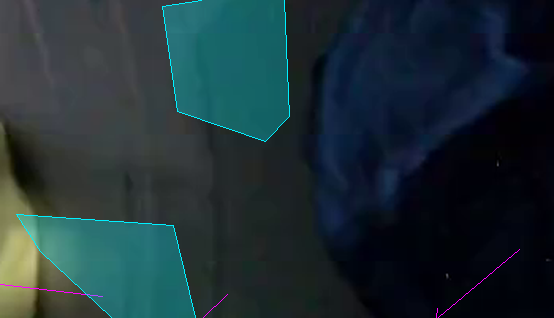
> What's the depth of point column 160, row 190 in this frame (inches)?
13.4 inches
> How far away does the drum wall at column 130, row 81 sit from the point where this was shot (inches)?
13.6 inches
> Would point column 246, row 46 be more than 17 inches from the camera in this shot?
No
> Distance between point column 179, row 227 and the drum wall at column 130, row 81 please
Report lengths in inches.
3.9 inches
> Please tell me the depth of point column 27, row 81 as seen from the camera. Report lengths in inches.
16.2 inches
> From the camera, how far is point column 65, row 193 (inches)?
15.6 inches
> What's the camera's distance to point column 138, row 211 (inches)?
13.9 inches
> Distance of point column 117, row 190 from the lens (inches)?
14.3 inches
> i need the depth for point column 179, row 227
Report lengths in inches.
13.0 inches
